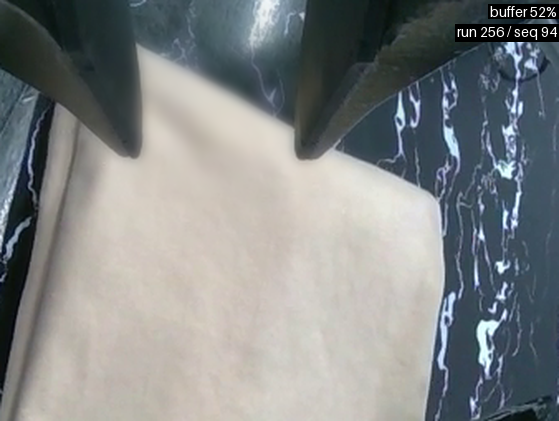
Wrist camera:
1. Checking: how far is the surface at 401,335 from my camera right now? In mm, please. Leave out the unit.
329
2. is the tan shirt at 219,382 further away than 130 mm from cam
Yes.
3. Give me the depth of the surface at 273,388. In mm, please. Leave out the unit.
264
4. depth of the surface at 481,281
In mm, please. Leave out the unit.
466
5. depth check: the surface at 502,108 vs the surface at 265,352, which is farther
surface at 502,108
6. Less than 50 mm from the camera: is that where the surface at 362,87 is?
No.
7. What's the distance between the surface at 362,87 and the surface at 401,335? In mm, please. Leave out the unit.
245
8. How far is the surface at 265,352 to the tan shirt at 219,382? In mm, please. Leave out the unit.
27
